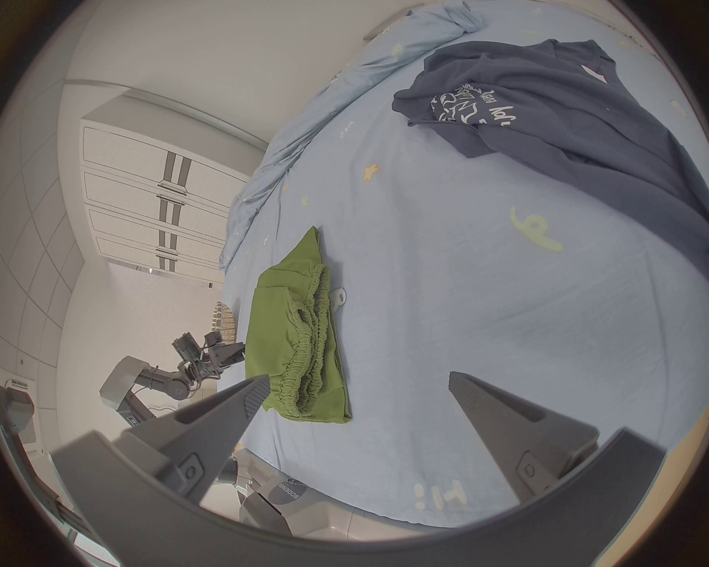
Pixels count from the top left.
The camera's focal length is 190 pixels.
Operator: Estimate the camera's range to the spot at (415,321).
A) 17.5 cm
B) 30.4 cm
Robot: A)
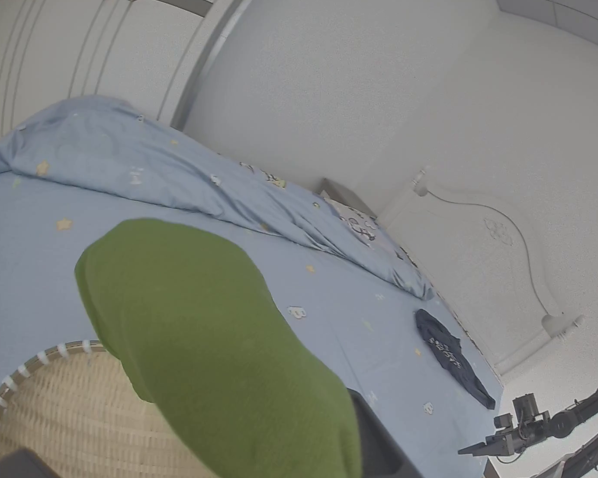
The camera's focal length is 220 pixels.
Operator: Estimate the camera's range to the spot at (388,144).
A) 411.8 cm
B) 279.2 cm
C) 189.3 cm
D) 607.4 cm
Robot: C)
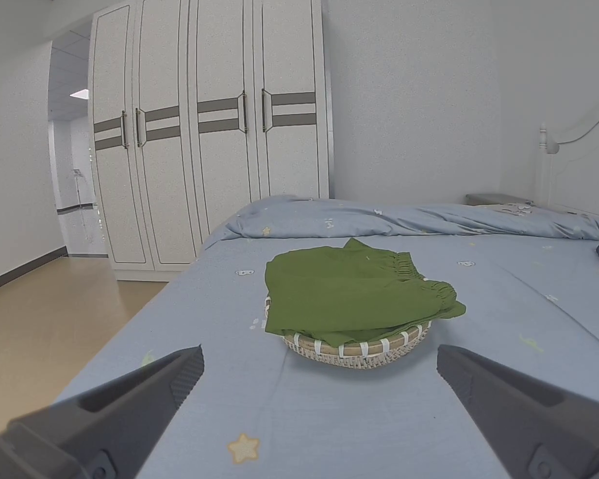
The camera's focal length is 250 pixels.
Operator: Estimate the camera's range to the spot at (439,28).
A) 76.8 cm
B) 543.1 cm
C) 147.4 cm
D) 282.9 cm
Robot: C)
